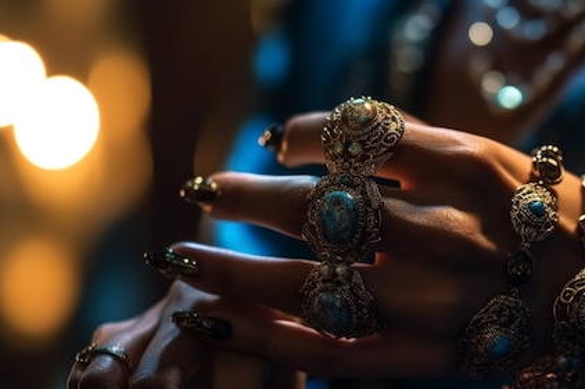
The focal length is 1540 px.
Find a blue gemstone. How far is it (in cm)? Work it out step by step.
Position in the image: (338, 218)
Edge pixels: (337, 191), (340, 245)
Size in pixels = √((340 − 337)² + (245 − 191)²) = 54 px
True size ≈ 1.8 cm
Depth = focal length × true size / size in pixels = 1540 × 1.8 / 54 = 51.3 cm
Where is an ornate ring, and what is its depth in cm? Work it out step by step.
Position in the image: (343, 218)
Edge pixels: (333, 262), (352, 173)
Size in pixels = √((352 − 333)² + (262 − 173)²) = 91 px
True size ≈ 3.1 cm
Depth = focal length × true size / size in pixels = 1540 × 3.1 / 91 = 52.5 cm
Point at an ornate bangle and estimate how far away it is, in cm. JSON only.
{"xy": [581, 305], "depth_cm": 54.4}
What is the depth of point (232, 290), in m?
0.551
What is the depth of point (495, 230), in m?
0.545
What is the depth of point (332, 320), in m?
0.534
